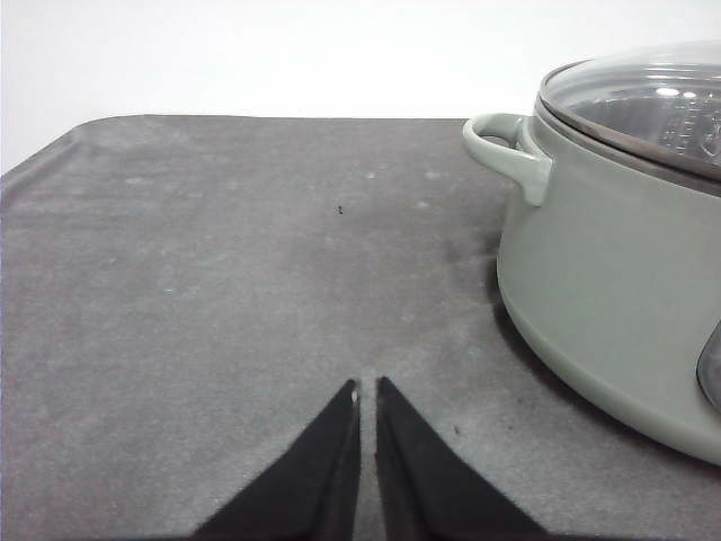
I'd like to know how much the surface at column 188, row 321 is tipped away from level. around 0°
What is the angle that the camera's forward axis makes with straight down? around 57°
